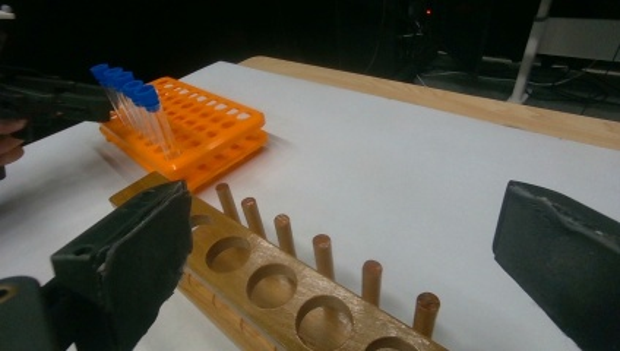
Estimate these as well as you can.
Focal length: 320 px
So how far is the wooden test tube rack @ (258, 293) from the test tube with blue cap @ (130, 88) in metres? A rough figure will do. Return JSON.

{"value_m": 0.22}

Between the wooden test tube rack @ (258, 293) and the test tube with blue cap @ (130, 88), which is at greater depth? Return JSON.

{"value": "test tube with blue cap"}

